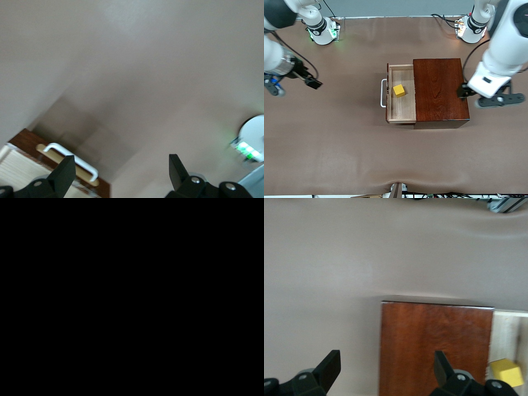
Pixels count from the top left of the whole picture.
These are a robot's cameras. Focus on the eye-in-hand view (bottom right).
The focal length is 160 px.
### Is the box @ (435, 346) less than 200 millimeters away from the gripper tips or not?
No

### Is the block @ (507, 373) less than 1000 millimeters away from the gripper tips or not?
Yes

